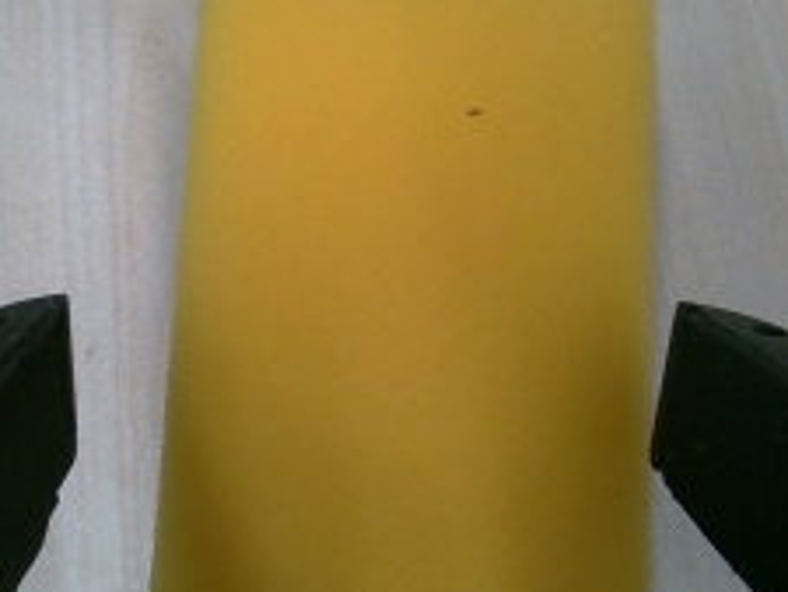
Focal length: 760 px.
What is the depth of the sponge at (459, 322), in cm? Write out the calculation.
Actual size: about 6.7 cm
Edge pixels: (175, 310), (648, 330)
Size in the image = sqrt((648 - 175)^2 + (330 - 310)^2) = 473 px
Depth = focal length * actual size / size in the image = 760 * 6.7 / 473 = 10.8 cm
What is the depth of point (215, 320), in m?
0.110
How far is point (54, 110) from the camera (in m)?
0.152
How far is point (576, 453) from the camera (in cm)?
10.6
